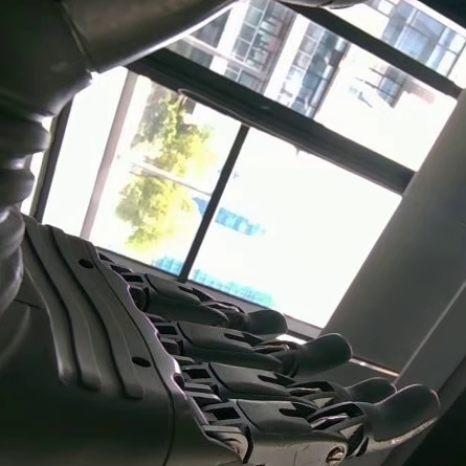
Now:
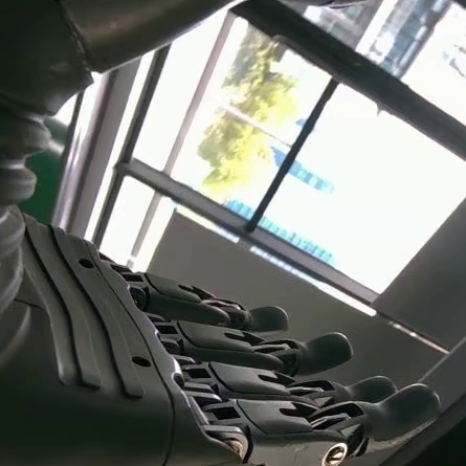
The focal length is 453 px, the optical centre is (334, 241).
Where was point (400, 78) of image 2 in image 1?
[313, 115]
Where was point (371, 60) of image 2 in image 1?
[281, 102]
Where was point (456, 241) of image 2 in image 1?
[388, 265]
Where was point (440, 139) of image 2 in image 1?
[357, 170]
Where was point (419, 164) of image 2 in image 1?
[342, 196]
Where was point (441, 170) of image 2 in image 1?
[363, 198]
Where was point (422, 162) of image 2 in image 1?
[344, 194]
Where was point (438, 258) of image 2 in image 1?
[374, 283]
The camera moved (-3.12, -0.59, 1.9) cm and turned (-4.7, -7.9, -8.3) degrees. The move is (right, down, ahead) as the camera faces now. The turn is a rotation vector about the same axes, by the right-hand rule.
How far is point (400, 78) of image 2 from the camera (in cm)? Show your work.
In image 1: (313, 115)
Lens distortion: small
Without the rotation = (313, 115) rotated by (4.7, 7.9, 8.3) degrees = (398, 76)
Shift in x = 398 − 400 = -2 px, too small to triangulate
Depth by eye ≈ 283.4 cm
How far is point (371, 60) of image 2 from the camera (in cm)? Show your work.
In image 1: (281, 102)
Lens distortion: small
Without the rotation = (281, 102) rotated by (4.7, 7.9, 8.3) degrees = (367, 59)
Shift in x = 367 − 371 = -4 px, too small to triangulate
Depth by eye ≈ 283.2 cm
